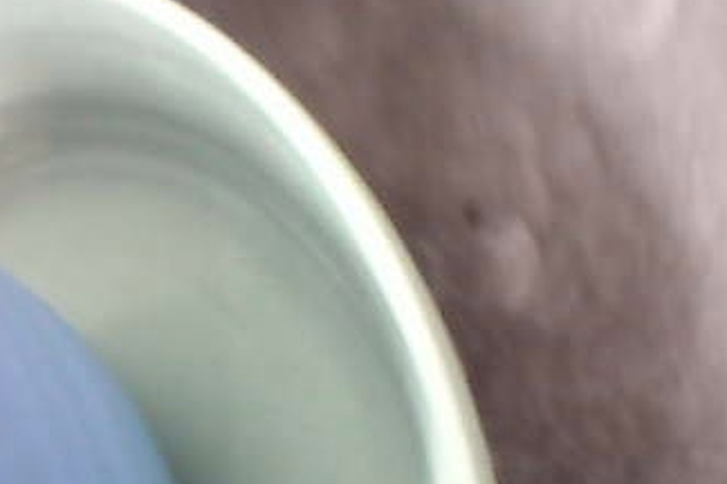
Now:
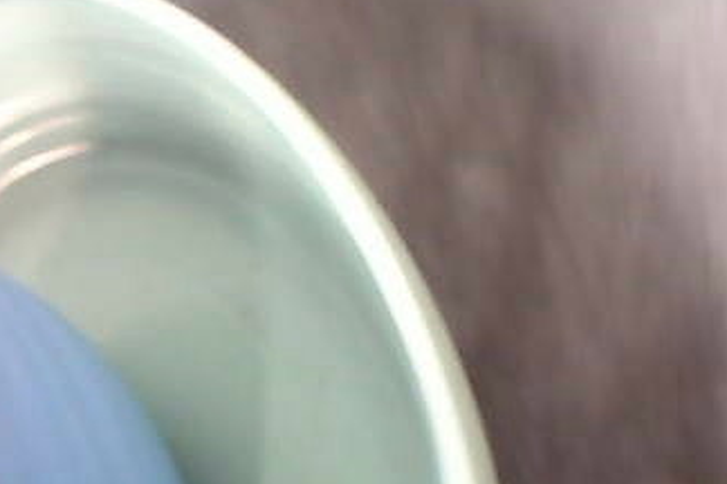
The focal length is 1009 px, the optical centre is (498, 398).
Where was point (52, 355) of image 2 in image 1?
moved
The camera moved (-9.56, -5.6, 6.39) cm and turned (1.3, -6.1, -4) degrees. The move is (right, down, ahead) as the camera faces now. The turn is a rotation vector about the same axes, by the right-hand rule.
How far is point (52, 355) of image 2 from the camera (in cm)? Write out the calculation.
Match in image 1: it moved, so can't triangulate
Depth by eye ≈ 13.3 cm
